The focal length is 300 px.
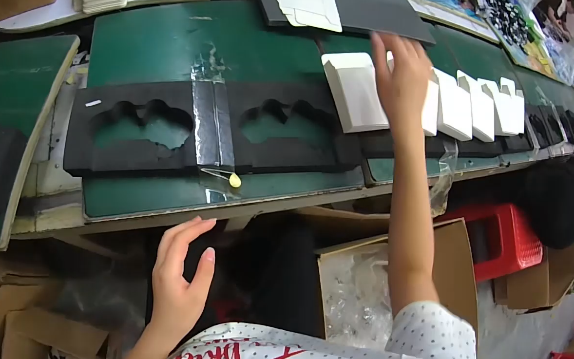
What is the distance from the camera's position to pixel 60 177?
1.317ft

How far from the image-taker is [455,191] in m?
0.862

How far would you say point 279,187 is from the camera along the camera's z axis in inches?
15.53

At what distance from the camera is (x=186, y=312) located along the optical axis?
0.825 ft

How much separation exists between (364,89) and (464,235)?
70.9cm

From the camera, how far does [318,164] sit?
38.7 cm

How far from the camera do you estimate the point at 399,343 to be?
26.6cm

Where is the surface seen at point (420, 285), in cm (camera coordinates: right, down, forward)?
(17.6, 12.7, 33.6)

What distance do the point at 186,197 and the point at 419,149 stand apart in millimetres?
291

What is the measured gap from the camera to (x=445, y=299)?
82.6 centimetres

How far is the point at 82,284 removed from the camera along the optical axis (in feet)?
2.828

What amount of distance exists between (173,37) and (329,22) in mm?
276

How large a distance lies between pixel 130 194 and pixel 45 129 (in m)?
0.289

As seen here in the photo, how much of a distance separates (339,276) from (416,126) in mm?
822

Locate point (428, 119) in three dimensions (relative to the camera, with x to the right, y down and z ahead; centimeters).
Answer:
(23.8, -9.9, 44.7)

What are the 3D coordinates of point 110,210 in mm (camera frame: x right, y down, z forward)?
(-218, 38, 324)

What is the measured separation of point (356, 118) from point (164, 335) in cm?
34.9

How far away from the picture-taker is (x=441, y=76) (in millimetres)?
463
